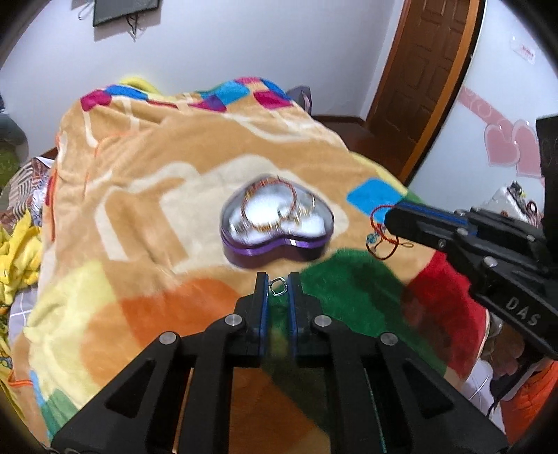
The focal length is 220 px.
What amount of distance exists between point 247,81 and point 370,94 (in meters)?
1.73

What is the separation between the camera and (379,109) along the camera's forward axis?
5.683 ft

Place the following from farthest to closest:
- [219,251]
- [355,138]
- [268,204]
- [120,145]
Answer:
[355,138] > [120,145] > [268,204] > [219,251]

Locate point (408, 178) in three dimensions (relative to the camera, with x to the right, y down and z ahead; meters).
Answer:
(0.779, -0.282, 1.100)

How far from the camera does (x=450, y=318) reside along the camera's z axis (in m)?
0.16

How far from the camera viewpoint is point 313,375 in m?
0.12

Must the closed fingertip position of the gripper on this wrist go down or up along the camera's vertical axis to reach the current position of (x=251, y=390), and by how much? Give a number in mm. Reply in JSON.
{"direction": "down", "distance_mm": 67}

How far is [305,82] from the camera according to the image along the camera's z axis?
4.722 feet

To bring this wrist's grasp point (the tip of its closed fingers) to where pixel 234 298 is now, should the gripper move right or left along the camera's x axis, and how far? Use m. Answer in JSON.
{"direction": "left", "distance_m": 0.035}

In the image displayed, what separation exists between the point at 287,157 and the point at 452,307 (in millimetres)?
292

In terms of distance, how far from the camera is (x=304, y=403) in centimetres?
10.6

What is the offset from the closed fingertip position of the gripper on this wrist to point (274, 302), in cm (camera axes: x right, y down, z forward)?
(-0.4, 2.5, 2.8)

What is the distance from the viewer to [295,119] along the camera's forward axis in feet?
1.95

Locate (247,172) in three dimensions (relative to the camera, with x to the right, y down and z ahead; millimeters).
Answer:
(-41, -67, 267)

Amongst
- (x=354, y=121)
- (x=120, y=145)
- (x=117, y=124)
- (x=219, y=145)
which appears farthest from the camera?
(x=354, y=121)

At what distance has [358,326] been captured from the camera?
0.15 m

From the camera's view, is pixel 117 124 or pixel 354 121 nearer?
pixel 117 124

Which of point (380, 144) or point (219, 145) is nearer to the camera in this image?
point (219, 145)

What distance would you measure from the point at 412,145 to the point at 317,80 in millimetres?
986

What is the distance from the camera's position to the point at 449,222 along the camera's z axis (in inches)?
3.68

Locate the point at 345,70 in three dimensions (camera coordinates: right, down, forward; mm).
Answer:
(582, -1355, 1456)

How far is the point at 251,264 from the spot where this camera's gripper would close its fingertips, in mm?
54

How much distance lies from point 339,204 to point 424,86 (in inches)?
72.39

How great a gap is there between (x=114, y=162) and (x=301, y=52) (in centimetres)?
154.1

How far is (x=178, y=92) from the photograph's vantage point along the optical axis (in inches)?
42.10

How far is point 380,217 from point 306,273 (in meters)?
0.13

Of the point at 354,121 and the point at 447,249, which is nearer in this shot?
the point at 447,249
